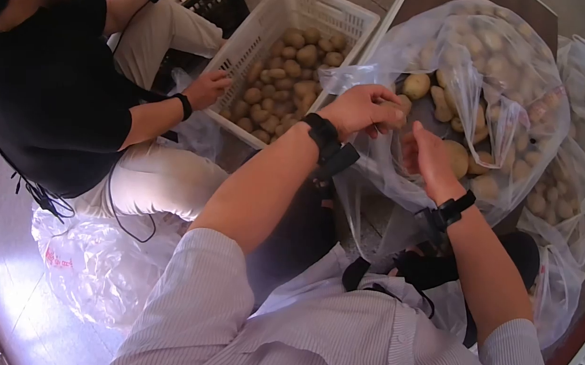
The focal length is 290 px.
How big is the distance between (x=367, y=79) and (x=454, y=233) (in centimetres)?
33.2

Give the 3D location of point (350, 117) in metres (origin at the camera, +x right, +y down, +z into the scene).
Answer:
(0.085, -0.096, 0.415)

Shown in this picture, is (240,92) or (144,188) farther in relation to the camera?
(240,92)

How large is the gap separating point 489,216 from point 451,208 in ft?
0.86

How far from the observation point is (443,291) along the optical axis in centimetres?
47.1

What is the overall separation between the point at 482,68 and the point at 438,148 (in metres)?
0.30

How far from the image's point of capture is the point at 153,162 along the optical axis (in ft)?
1.60

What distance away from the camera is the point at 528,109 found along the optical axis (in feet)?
1.73

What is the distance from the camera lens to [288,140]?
1.266 ft

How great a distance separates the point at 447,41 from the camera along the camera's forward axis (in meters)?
0.50

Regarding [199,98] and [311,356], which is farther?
[199,98]

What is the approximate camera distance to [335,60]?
2.840ft

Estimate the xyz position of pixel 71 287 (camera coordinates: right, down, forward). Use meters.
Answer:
(-0.754, 0.361, 0.733)

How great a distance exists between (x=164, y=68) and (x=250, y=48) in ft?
1.10

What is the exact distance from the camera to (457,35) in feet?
1.78

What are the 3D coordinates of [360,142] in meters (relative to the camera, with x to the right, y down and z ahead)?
(0.149, -0.087, 0.619)

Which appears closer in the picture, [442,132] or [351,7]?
[442,132]

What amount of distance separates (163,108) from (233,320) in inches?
18.21

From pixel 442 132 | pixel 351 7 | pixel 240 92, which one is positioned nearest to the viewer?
pixel 442 132

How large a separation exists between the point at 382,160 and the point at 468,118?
20.9cm

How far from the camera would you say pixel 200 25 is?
0.74m

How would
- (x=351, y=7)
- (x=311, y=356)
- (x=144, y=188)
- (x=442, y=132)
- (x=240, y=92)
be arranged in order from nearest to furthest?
(x=311, y=356)
(x=144, y=188)
(x=442, y=132)
(x=351, y=7)
(x=240, y=92)

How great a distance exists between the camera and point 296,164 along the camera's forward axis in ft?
1.23
